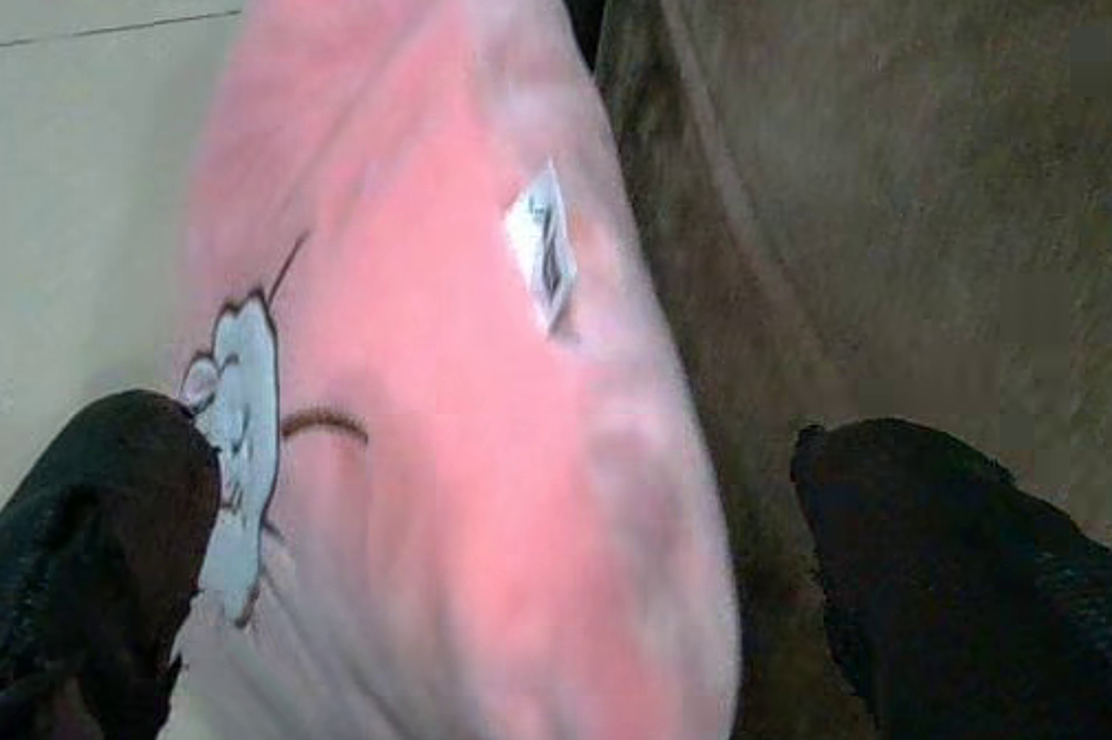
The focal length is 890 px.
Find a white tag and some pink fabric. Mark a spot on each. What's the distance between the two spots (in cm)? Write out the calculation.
White tag: pixel (536, 223), depth ~ 16.0 cm
Pink fabric: pixel (360, 181), depth ~ 18.8 cm
Difference in the image plane ~ 3.7 cm
Depth difference = 18.8 - 16.0 = 2.8 cm
Straight-line distance = sqrt(difference in the image plane**2 + depth difference**2) = sqrt(3.7**2 + 2.8**2) = 4.6 cm
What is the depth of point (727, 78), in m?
0.180
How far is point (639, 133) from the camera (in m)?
0.221
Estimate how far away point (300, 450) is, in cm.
18.6
